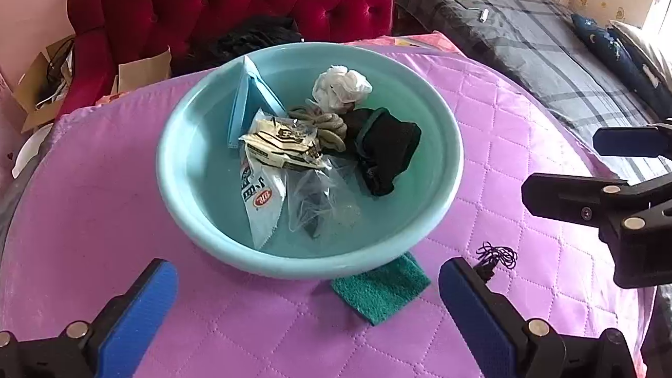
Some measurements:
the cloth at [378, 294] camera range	26.1 centimetres
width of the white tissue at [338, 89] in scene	5.6 centimetres
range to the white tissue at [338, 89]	32.1 centimetres
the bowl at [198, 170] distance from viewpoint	29.9 centimetres
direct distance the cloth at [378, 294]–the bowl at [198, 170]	20.6 centimetres
